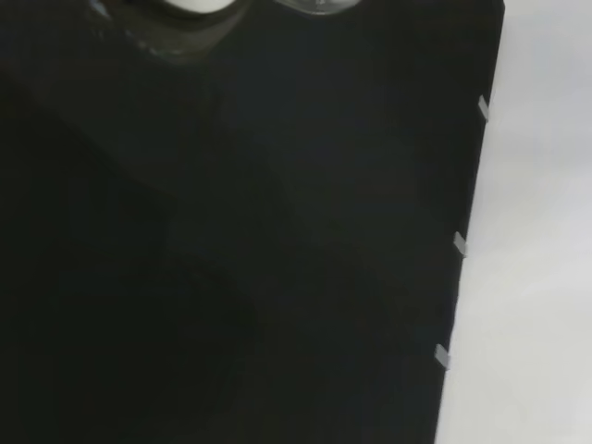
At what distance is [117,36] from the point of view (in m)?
0.37

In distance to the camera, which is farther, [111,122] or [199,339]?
[199,339]

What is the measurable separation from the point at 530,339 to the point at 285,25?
0.50 m

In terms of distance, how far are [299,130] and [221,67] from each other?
104mm

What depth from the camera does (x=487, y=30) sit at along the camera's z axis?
3.140 feet

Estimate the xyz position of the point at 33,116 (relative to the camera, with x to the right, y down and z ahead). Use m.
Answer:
(-0.149, -0.060, 0.322)

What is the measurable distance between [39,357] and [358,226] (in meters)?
0.35

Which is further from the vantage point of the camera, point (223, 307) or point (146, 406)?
point (223, 307)

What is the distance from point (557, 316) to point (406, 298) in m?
0.21

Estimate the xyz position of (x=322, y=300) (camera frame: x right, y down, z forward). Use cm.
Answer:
(2.2, 7.3, 53.4)

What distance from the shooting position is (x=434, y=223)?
745 mm

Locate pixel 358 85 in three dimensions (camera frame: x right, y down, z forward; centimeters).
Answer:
(6.4, -14.8, 61.0)

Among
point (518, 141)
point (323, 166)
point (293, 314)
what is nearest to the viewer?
point (293, 314)

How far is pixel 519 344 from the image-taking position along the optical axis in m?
0.73

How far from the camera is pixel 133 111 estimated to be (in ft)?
1.23

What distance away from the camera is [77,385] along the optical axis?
13.13 inches

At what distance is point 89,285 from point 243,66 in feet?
0.73

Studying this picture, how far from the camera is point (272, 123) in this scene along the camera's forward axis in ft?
1.61

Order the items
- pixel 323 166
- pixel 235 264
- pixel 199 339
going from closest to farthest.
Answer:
1. pixel 199 339
2. pixel 235 264
3. pixel 323 166

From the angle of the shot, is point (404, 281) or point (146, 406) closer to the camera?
point (146, 406)

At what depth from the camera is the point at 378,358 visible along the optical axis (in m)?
0.61

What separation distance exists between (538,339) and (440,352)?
0.12 meters

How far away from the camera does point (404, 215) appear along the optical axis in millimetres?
679
